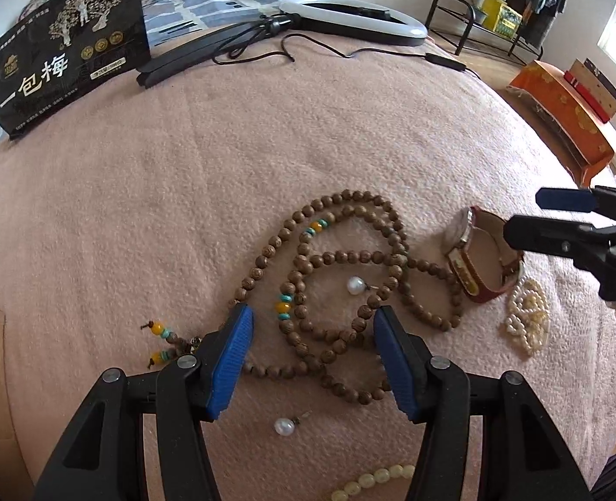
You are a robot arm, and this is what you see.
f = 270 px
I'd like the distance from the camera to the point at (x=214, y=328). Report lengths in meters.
0.119
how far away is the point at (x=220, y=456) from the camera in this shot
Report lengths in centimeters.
9.1
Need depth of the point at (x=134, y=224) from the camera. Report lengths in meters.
0.137
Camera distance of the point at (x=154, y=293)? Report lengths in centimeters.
12.2
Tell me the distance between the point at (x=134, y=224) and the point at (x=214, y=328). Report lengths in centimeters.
8.2
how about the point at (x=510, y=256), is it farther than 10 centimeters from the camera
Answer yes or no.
Yes
